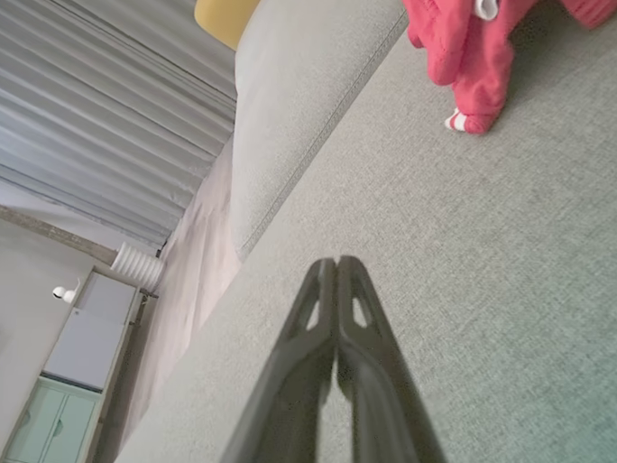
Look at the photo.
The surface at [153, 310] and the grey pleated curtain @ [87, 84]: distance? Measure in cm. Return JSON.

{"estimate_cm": 186.1}

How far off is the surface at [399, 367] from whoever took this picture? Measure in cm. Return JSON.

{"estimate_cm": 7.0}

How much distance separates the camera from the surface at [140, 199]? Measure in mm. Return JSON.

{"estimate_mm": 4106}

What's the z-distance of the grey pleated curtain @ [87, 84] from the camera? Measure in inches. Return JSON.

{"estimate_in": 139.8}

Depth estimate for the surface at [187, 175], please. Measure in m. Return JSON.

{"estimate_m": 4.033}

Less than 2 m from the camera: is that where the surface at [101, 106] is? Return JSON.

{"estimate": false}

